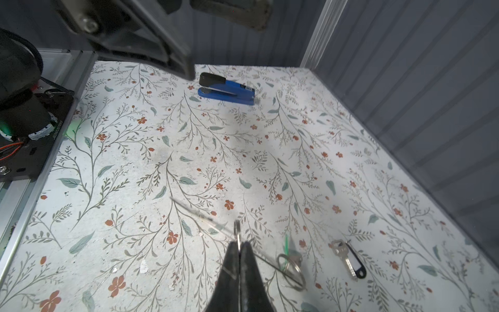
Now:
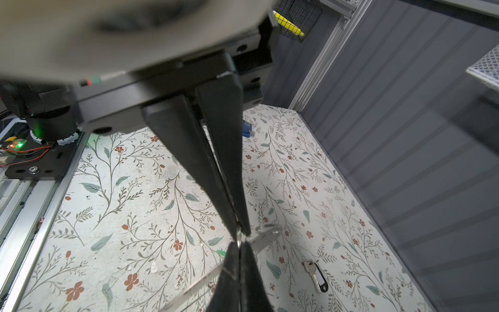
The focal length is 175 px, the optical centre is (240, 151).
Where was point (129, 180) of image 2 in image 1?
[113, 169]
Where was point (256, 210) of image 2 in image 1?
[266, 187]
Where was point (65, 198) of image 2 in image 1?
[40, 197]
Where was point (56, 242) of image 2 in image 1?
[29, 247]
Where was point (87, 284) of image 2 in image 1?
[65, 293]
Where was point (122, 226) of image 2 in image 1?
[106, 222]
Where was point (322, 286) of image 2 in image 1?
[358, 271]
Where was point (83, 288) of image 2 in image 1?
[59, 299]
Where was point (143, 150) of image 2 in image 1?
[128, 134]
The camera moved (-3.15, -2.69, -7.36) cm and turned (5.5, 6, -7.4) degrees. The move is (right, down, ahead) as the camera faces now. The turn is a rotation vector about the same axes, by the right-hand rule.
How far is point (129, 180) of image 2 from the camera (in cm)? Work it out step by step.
Same point in image 1: (113, 169)
Lens distortion: small
With the camera's turn undone = (113, 169) rotated by (-5.5, -6, 7.4) degrees = (78, 169)
Parallax in x = 78 - 129 = -51 px
Pixels from centre = 78 - 240 = -162 px
Depth = (focal length × move right - pixels from centre × move ahead) / parallax = (175 × (-3.15) - (-162) × (-7.36)) / (-51) = (-551.25 - 1192.32) / (-51) = -1743.57 / (-51) = 34.2 cm
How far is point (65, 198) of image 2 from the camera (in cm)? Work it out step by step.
Same point in image 1: (40, 197)
Lens distortion: small
With the camera's turn undone = (40, 197) rotated by (-5.5, -6, 7.4) degrees = (-21, 191)
Parallax in x = -21 - 65 = -86 px
Pixels from centre = -21 - 240 = -261 px
Depth = (focal length × move right - pixels from centre × move ahead) / parallax = (175 × (-3.15) - (-261) × (-7.36)) / (-86) = (-551.25 - 1920.96) / (-86) = -2472.21 / (-86) = 28.7 cm
